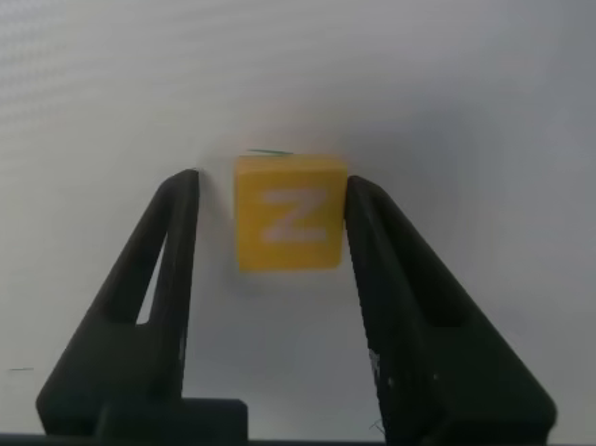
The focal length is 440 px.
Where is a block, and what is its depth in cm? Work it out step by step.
Position in the image: (291, 187)
Edges: (235, 213), (342, 213)
Apparent size = 342 - 235 = 107 px
Physical size ≈ 3.3 cm
Depth = focal length · physical size / apparent size = 440 · 3.3 / 107 = 13.6 cm
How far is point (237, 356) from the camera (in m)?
0.150
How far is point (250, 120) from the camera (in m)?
0.121
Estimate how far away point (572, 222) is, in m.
0.137
